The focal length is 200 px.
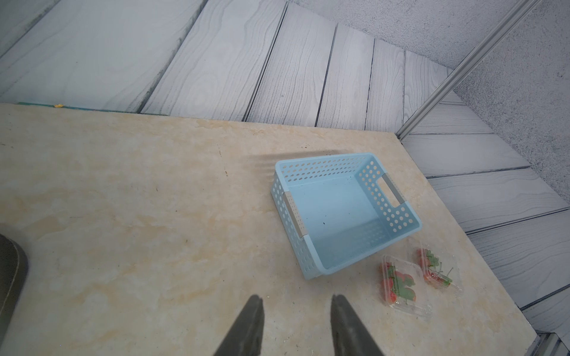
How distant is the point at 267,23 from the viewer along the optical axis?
40.2 cm

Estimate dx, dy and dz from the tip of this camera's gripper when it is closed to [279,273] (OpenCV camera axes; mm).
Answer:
(-19, 95, 256)

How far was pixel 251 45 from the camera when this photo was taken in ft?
1.363

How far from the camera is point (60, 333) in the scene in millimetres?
227

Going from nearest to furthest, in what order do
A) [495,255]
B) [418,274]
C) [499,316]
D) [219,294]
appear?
[219,294]
[418,274]
[499,316]
[495,255]

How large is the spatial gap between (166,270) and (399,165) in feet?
2.352

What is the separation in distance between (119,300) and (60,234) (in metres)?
0.119

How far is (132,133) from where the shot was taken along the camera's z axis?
0.384 meters

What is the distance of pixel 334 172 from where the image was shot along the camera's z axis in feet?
1.656

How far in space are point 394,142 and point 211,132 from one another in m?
0.659

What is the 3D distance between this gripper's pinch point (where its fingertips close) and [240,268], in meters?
0.263

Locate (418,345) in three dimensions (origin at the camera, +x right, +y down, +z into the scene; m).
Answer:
(0.244, 0.285, 0.379)

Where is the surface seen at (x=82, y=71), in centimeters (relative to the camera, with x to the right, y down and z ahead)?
(-35.9, -18.4, 34.6)

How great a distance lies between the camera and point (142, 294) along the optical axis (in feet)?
0.886

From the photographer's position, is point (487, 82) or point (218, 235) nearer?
point (218, 235)

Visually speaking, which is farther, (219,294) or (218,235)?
(218,235)

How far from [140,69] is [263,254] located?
15.58 inches

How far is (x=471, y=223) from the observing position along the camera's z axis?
0.650 m

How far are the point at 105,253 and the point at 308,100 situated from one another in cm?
52.4

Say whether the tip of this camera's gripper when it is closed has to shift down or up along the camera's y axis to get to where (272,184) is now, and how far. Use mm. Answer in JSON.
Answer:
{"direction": "up", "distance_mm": 52}

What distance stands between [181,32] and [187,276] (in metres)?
0.393

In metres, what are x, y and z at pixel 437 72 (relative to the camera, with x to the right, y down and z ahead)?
(0.498, -0.357, 0.675)

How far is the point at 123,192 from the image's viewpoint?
1.073ft

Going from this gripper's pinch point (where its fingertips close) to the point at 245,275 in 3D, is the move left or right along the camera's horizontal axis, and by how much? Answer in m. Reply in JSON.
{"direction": "left", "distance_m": 0.074}

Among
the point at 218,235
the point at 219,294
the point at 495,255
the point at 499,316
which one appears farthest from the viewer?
the point at 495,255

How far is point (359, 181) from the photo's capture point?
0.540 metres

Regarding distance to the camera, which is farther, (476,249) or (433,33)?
(476,249)
